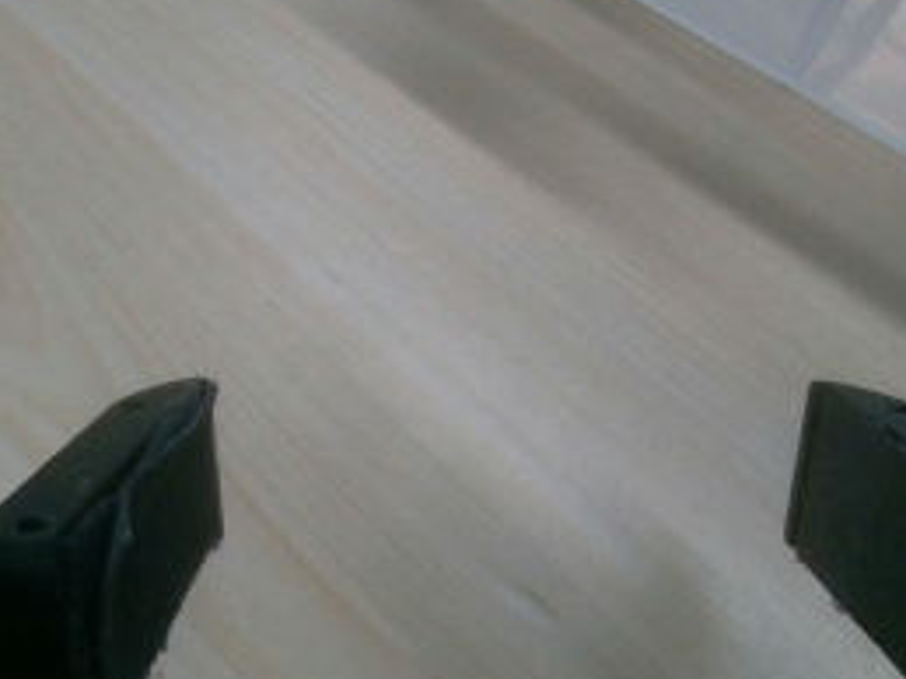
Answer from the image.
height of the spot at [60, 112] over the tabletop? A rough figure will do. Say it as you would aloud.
Zero centimetres.
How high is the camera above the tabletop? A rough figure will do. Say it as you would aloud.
Thirteen centimetres.
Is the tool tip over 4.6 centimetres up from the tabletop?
No.
